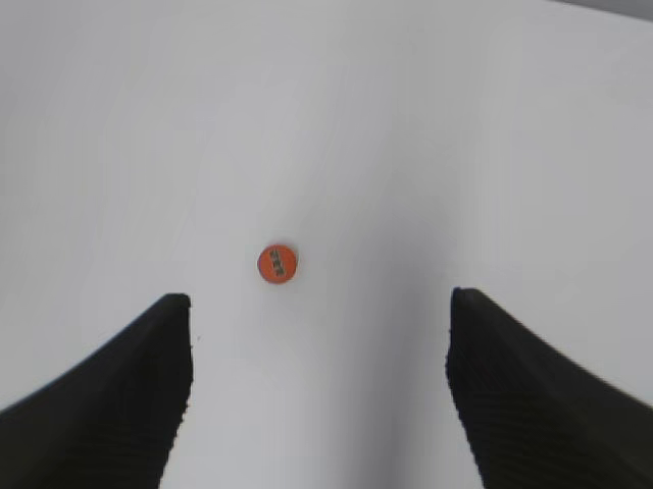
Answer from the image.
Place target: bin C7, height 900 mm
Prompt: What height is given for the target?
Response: 900 mm

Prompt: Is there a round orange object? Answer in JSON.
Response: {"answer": "yes"}

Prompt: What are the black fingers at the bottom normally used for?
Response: They are used for gripping and picking up objects.

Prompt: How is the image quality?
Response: Slightly soft and low resolution

Prompt: Is the cap @ 277,263 more remote from the camera than the spot at pixel 381,38?
Response: No.

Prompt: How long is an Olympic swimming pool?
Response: An Olympic swimming pool is 50 metres long.

